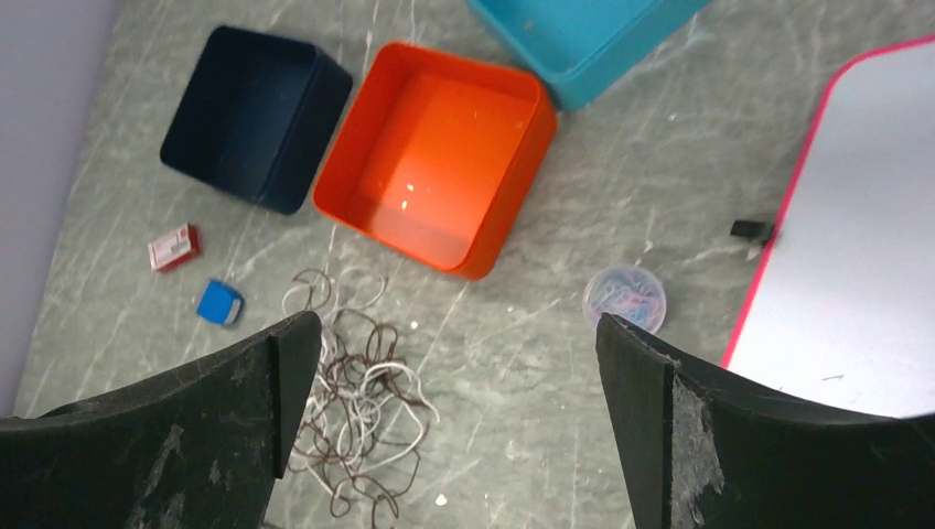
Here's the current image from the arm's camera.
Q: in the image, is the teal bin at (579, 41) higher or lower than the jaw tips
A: In the image, the teal bin at (579, 41) appears higher than the jaw tips.
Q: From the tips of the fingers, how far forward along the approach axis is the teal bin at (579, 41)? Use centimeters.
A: Something like 37.2cm.
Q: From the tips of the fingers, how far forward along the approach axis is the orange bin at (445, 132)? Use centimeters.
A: Something like 33.6cm.
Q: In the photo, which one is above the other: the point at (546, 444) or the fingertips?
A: The fingertips appear above the point at (546, 444) in the photo.
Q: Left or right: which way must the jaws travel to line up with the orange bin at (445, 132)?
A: It's left for the orange bin at (445, 132).
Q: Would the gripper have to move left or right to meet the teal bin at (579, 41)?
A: Pretty sure it's right.
